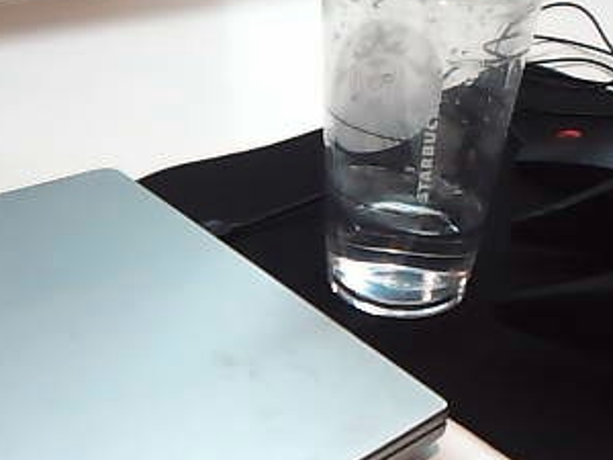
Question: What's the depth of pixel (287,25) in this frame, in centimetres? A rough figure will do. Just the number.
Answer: 75

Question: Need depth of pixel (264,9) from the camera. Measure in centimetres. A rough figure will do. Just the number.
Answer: 79

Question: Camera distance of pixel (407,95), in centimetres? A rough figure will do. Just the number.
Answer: 33

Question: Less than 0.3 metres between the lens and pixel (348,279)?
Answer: No.

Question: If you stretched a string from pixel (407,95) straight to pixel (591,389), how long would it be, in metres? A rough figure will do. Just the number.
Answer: 0.14

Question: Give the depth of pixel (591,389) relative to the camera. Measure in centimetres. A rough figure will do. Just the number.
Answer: 36

